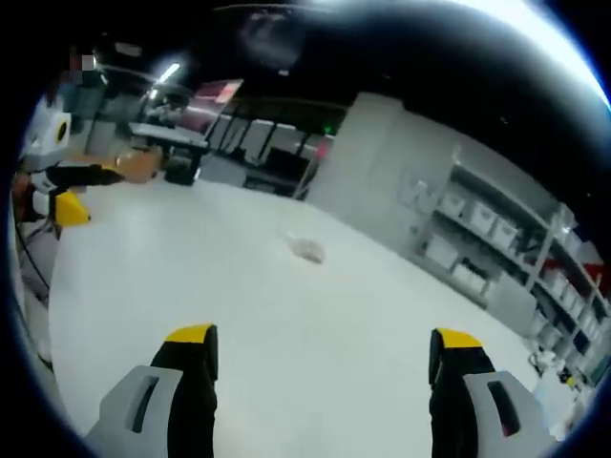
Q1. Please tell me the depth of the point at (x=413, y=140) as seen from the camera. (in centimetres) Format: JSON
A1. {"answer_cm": 250.3}

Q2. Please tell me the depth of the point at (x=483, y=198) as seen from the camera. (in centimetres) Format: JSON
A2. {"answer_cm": 203.6}

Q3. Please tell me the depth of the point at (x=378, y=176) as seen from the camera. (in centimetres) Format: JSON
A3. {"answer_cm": 275.0}

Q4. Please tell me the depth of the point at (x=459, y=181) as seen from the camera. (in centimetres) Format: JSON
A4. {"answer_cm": 214.0}

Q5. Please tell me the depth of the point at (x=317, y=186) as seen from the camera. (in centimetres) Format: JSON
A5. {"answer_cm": 293.1}

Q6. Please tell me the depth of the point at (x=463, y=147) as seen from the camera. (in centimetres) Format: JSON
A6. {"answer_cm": 217.8}

